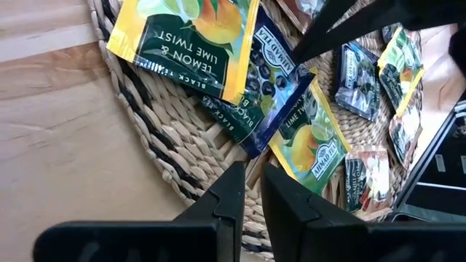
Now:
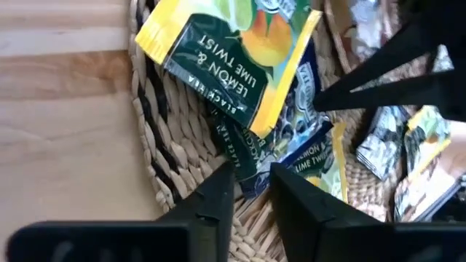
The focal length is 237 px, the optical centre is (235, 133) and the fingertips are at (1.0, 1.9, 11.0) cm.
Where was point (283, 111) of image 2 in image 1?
[256, 71]
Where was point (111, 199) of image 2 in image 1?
[119, 180]
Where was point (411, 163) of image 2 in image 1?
[395, 100]
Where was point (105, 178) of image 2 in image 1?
[107, 159]
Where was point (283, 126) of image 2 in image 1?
[261, 84]
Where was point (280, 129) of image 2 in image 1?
[259, 87]
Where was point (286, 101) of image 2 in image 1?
[254, 63]
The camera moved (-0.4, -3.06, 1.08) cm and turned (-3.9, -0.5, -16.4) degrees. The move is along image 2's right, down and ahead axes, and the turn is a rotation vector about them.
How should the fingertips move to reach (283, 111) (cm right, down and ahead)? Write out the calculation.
In image 1: (256, 71)
Lens distortion: small
With the camera's turn undone = (256, 71) rotated by (3.9, 0.5, 16.4) degrees = (278, 63)
Shift in y = 63 − 111 = -48 px
Pixels from centre = 63 − 133 = -70 px
Depth = (focal length × move down − pixels from centre × move ahead) ÷ shift = (237 × (-3.06) − (-70) × 1.08) ÷ (-48) = (-725.22 − (-75.6)) ÷ (-48) = -649.62 ÷ (-48) = 13.5 cm
Right of the camera = (x − centre x) × depth ÷ focal length = (283 − 235) × 13.5 ÷ 237 = 2.7 cm
Down from the camera = (y − centre y) × depth ÷ focal length = (111 − 133) × 13.5 ÷ 237 = -1.3 cm
From the fingertips = (right, down, depth) − fingertips = (2.7, -1.3, 13.5) − (1.0, 1.9, 11.0) = (1.7, -3.2, 2.5) cm
Between the fingers? no
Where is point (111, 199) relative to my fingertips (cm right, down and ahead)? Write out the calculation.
In image 1: (119, 180)
Lens distortion: small
With the camera's turn undone = (119, 180) rotated by (3.9, 0.5, 16.4) degrees = (116, 130)
Shift in y = 130 − 199 = -69 px
Pixels from centre = 130 − 133 = -3 px
Depth = (focal length × move down − pixels from centre × move ahead) ÷ shift = (237 × (-3.06) − (-3) × 1.08) ÷ (-69) = (-725.22 − (-3.24)) ÷ (-69) = -721.98 ÷ (-69) = 10.5 cm
Right of the camera = (x − centre x) × depth ÷ focal length = (111 − 235) × 10.5 ÷ 237 = -5.5 cm
Down from the camera = (y − centre y) × depth ÷ focal length = (199 − 133) × 10.5 ÷ 237 = 2.9 cm
From the fingertips = (right, down, depth) − fingertips = (-5.5, 2.9, 10.5) − (1.0, 1.9, 11.0) = (-6.5, 1.0, -0.5) cm
Between the fingers? no
